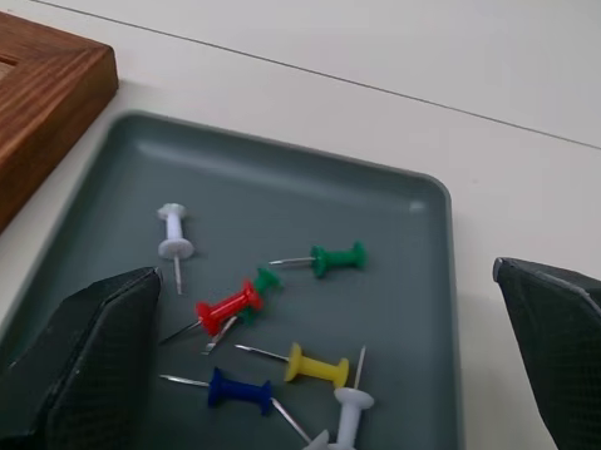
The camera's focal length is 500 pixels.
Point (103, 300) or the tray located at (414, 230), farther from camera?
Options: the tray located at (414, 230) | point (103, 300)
the tray located at (414, 230)

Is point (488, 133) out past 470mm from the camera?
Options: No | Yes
No

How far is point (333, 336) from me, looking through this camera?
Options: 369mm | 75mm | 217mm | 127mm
127mm

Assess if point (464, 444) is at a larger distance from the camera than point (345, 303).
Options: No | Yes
No

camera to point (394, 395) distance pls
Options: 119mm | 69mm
119mm

